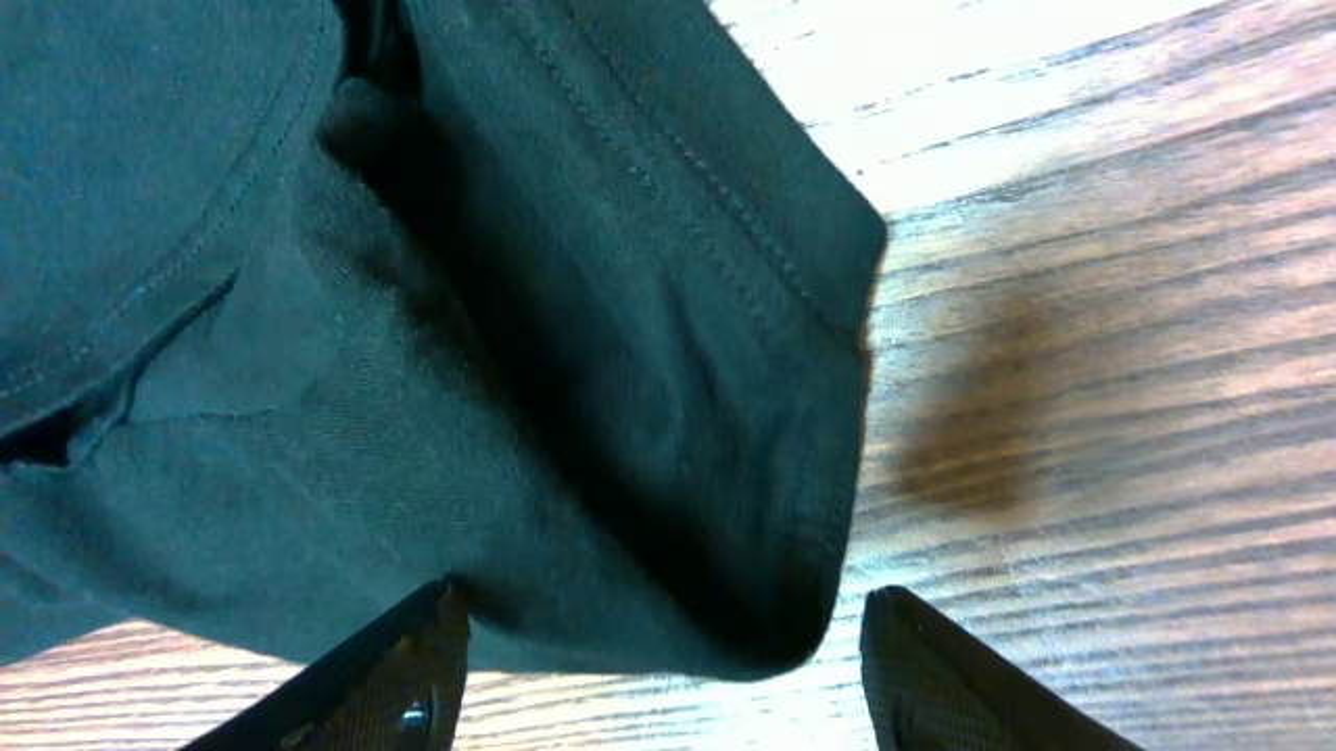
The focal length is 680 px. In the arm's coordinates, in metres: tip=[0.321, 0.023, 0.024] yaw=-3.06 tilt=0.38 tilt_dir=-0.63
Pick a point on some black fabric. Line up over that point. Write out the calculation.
Black fabric: at (439, 259)
Where the gripper would land: (707, 540)
Offset right in the image: about -0.049 m
Offset up in the image: about 0.049 m
Image right, in the arm's axes = (cos(yaw), sin(yaw)) = (cos(-3.06), sin(-3.06)) = (-0.997, -0.082)
Image up, in the arm's axes = (-sin(yaw), cos(yaw)) = (0.082, -0.997)
Move = offset right * image right + offset up * image up = -0.049 * (-0.997, -0.082) + 0.049 * (0.082, -0.997) = (0.053, -0.045) m
Goal = tip + move = (0.321, 0.023) + (0.053, -0.045) = (0.374, -0.022) m
Distance to move = sqrt(0.053^2 + (-0.045)^2) = 0.070 m
Already lined up (within 0.02 m)? 0.070 >= 0.02, so no
